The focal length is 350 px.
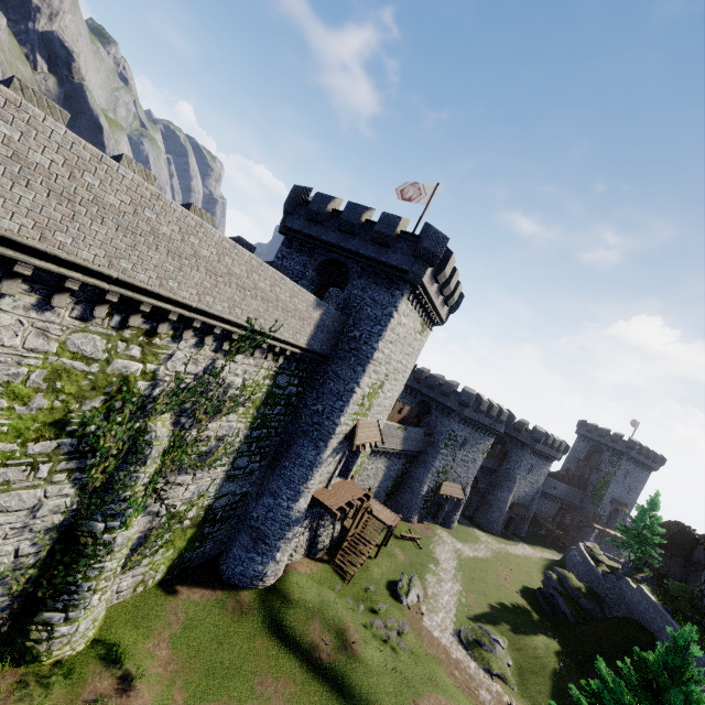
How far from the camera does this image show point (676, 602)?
33.3 metres

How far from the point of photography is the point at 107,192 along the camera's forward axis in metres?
8.42

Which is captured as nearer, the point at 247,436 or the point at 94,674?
the point at 94,674

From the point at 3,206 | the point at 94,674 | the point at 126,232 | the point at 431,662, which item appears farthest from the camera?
the point at 431,662

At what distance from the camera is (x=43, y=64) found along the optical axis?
244ft

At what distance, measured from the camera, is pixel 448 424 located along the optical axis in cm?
4209

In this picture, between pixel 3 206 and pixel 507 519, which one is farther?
pixel 507 519

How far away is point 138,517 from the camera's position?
13359mm

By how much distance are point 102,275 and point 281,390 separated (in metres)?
11.5

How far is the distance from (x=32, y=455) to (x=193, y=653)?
479 inches

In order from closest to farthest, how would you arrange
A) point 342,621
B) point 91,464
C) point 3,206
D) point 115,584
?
1. point 3,206
2. point 91,464
3. point 115,584
4. point 342,621

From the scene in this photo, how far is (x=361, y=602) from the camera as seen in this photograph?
2428cm

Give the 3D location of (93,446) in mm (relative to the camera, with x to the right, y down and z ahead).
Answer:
(-8463, 3073, 11500)

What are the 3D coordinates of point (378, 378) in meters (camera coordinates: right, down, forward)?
(1.69, 1.69, 23.00)

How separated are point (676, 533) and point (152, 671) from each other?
54315mm

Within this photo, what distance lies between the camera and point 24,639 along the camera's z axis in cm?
1166

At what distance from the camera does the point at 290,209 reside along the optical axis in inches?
932

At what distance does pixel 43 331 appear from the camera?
8984 mm

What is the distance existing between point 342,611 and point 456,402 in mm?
26299

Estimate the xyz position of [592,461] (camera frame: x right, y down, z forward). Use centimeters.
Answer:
(5136, 2326, 7556)

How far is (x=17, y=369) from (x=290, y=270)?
54.2 ft

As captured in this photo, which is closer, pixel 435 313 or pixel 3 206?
pixel 3 206

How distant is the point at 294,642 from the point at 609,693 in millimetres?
13741
